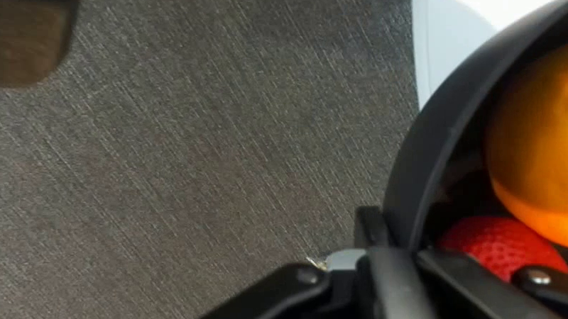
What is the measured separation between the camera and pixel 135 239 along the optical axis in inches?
43.84

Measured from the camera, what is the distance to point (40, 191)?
3.465 ft

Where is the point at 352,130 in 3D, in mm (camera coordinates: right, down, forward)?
(141, -60, 1069)

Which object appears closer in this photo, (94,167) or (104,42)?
(104,42)

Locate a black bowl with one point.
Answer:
[436,125]

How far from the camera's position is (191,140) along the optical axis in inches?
41.20

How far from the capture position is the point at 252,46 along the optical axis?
99.1cm

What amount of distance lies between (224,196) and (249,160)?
95 millimetres

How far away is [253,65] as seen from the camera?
3.294ft

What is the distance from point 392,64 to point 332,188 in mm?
286

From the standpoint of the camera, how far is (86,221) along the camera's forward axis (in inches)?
42.87

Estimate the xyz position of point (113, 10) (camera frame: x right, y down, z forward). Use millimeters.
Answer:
(-305, -267, 943)

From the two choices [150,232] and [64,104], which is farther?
[150,232]

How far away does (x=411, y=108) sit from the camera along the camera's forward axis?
106.6 centimetres

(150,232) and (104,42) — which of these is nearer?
(104,42)

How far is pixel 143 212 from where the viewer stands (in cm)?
109.3

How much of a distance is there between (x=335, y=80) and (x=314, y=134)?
118mm

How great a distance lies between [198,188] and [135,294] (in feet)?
0.966
